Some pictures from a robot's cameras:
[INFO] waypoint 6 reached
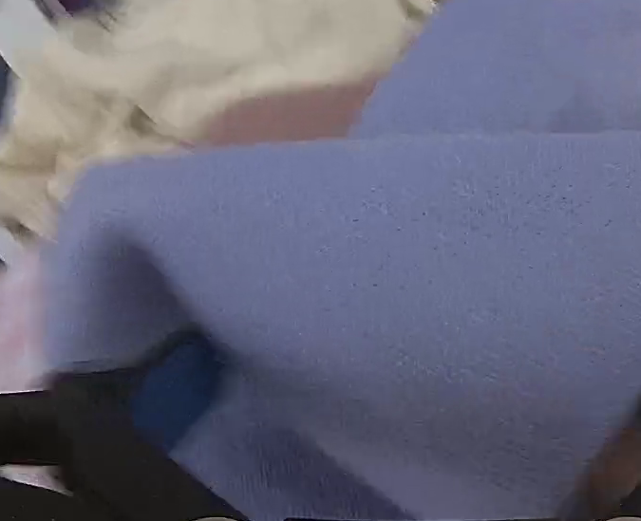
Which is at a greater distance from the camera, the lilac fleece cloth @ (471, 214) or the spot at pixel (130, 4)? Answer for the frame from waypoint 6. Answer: the spot at pixel (130, 4)
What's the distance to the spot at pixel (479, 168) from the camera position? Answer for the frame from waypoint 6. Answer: 4.7 inches
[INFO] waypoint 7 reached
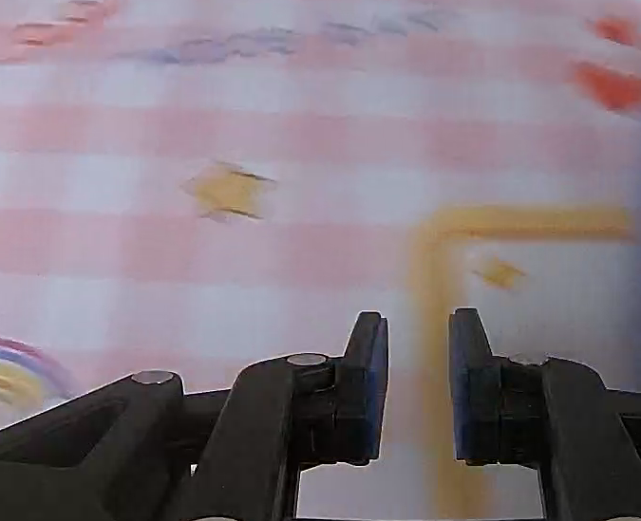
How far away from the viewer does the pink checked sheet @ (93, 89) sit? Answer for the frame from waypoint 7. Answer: 10.8 inches
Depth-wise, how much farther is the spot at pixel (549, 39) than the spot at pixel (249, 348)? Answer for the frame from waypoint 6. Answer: 3.1 inches
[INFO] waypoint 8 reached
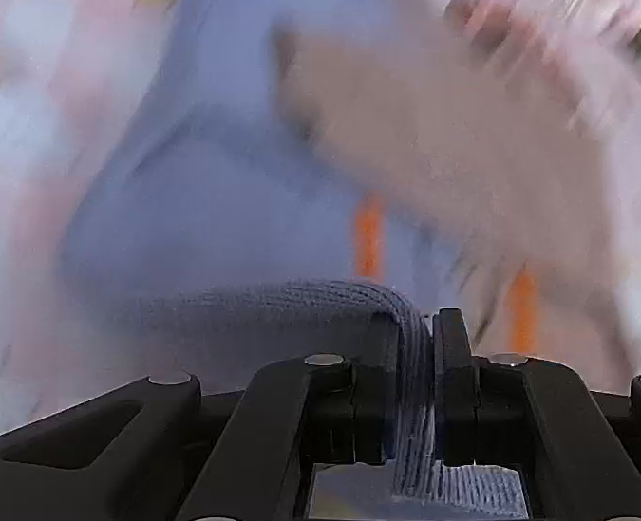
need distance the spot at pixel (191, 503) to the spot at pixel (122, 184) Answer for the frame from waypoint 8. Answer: 7.7 inches
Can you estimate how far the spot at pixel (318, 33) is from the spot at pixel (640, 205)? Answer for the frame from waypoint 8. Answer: 15.7 inches
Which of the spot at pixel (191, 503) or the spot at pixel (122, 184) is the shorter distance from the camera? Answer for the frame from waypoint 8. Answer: the spot at pixel (191, 503)
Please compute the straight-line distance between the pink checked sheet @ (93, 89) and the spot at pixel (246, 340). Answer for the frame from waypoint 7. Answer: 5.1 inches
